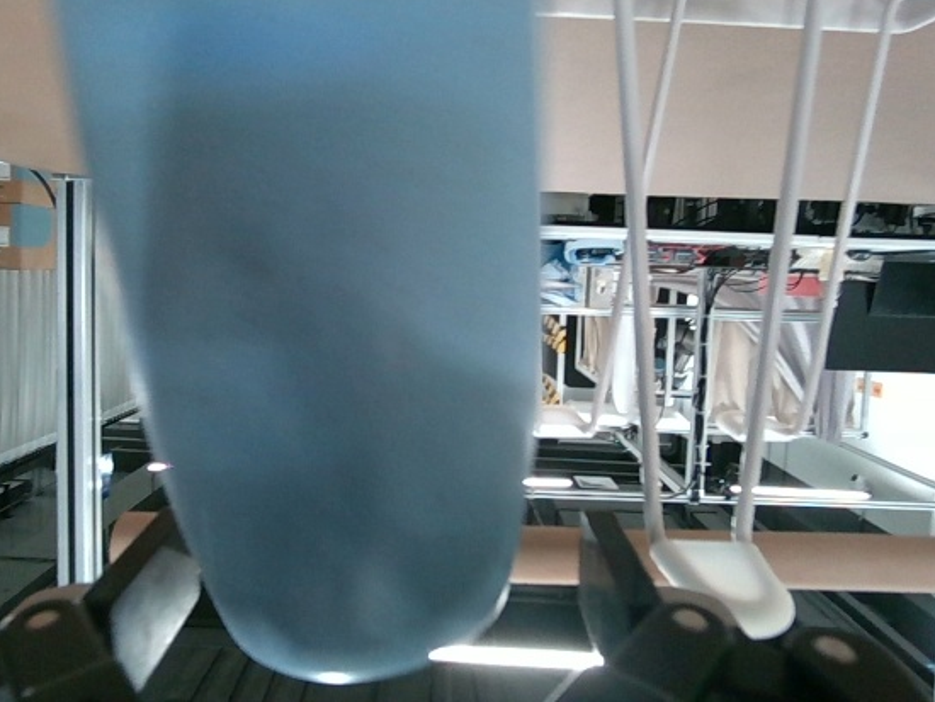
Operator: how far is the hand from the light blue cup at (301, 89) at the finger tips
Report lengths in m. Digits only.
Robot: 0.115
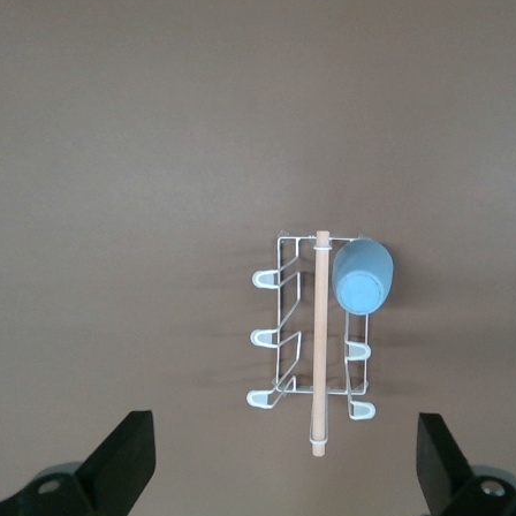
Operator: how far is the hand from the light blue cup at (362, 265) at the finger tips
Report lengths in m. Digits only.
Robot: 0.349
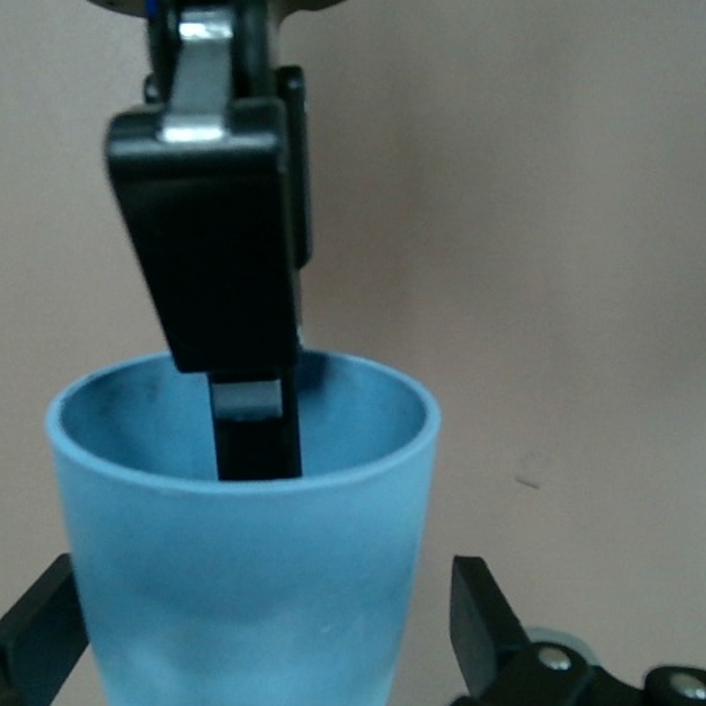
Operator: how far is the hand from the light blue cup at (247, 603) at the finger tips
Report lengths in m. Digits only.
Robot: 0.056
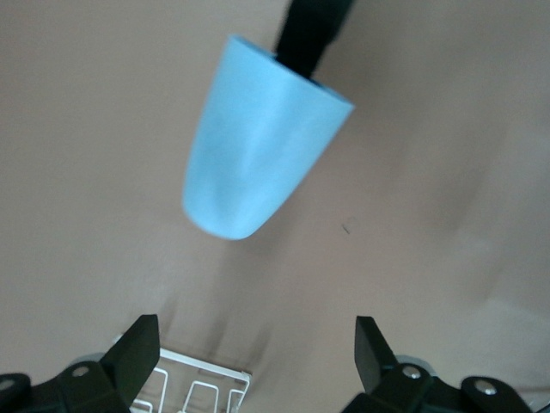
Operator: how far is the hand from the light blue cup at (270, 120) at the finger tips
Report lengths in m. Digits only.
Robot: 0.113
